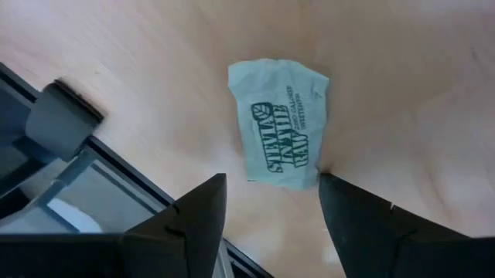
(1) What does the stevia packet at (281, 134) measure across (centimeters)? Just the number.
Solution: 3.0
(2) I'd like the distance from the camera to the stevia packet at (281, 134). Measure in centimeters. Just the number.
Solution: 8.8
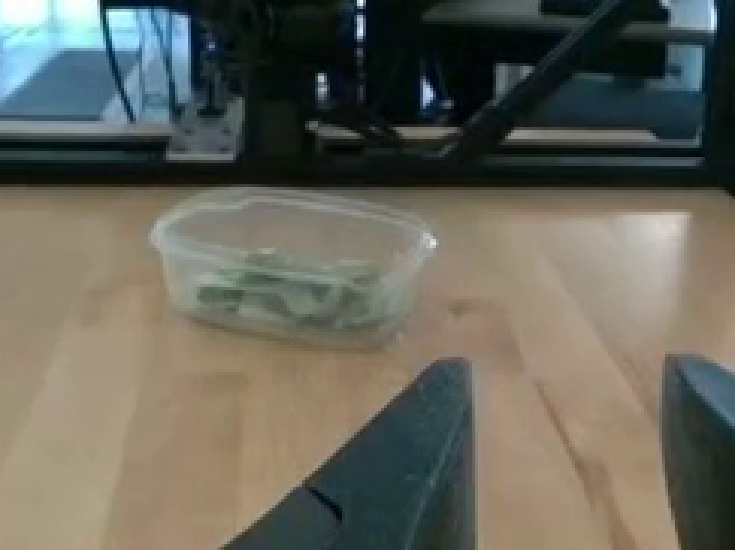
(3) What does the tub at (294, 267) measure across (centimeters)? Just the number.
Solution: 13.9
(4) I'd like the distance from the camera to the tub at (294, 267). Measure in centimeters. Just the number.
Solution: 51.0
